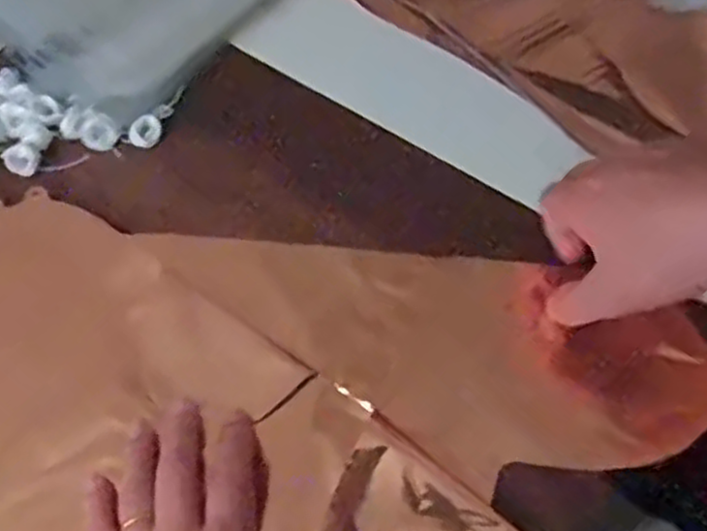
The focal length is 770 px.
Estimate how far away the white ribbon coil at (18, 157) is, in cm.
47.1
